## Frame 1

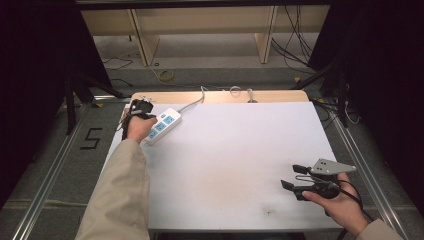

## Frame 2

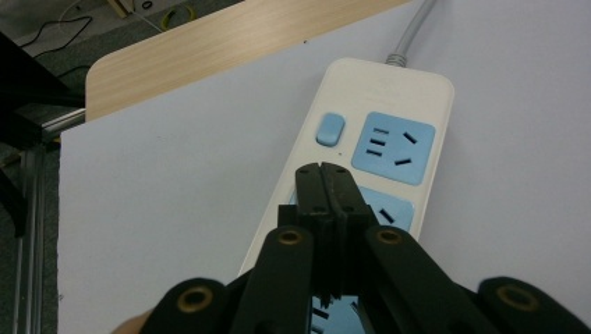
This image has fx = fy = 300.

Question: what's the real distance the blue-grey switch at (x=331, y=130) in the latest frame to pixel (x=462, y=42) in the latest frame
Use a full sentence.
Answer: Pixel (x=462, y=42) in the latest frame lies at a distance from the blue-grey switch at (x=331, y=130) in the latest frame of about 12.2 cm.

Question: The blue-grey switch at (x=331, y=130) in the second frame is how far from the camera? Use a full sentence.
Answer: From the lens, the blue-grey switch at (x=331, y=130) in the second frame is about 15.7 cm away.

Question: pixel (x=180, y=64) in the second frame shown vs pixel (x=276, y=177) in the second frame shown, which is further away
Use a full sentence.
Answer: Of the two, pixel (x=180, y=64) in the second frame shown and pixel (x=276, y=177) in the second frame shown, the farther is pixel (x=180, y=64) in the second frame shown.

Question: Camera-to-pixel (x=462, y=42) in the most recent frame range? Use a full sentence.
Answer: Relative to the camera, pixel (x=462, y=42) in the most recent frame sits at a depth of 20.2 cm.

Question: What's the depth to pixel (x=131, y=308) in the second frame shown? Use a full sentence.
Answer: The depth at pixel (x=131, y=308) in the second frame shown is 16.9 cm.

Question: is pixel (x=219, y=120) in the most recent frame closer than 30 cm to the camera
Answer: yes

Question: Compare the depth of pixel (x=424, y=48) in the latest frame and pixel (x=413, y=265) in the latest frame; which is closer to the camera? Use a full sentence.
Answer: Between pixel (x=424, y=48) in the latest frame and pixel (x=413, y=265) in the latest frame, the one closer to the camera is pixel (x=413, y=265) in the latest frame.

